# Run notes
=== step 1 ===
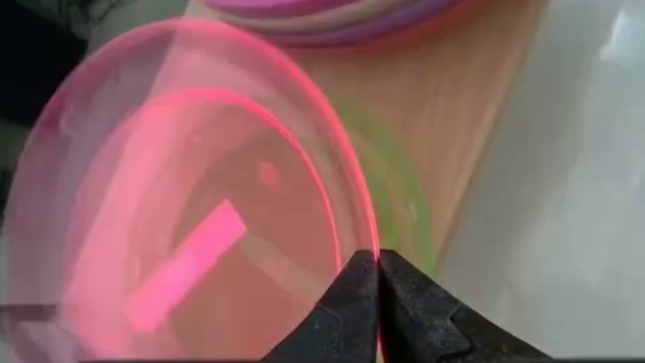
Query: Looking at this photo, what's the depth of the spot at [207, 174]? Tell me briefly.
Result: Around 16.6 cm.
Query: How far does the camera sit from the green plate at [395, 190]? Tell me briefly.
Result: Maybe 17.5 cm.
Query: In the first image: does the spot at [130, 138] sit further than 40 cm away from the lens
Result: Nope.
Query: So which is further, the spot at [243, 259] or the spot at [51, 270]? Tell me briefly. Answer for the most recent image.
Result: I'd go with the spot at [51, 270].
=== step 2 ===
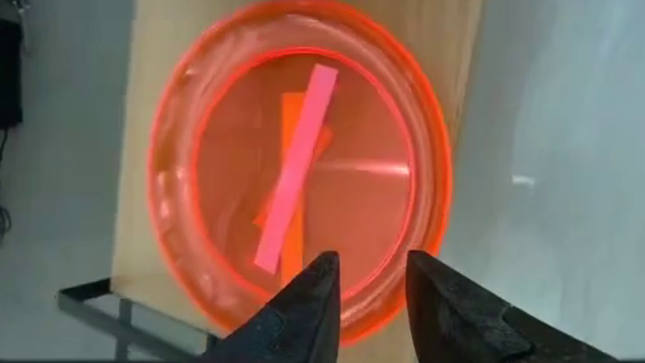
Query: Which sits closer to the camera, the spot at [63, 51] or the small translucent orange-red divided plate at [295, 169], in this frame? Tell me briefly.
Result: It's the small translucent orange-red divided plate at [295, 169].
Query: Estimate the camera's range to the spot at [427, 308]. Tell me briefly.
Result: 8.6 cm from the camera.
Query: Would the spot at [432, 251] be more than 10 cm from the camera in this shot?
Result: Yep.
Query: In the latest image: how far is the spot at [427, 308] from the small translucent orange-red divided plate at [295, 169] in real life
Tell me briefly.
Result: That's roughly 12.8 cm.
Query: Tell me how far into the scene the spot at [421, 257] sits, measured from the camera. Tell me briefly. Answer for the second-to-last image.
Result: Looks like 16.4 cm.
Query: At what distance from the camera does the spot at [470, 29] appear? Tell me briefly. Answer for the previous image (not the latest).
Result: Around 17.5 cm.
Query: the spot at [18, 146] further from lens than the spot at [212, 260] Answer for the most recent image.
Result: Yep.
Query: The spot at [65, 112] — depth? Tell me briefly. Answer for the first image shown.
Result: The depth is 18.1 cm.
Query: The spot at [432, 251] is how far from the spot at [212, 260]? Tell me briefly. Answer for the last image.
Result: The distance is about 11.2 cm.
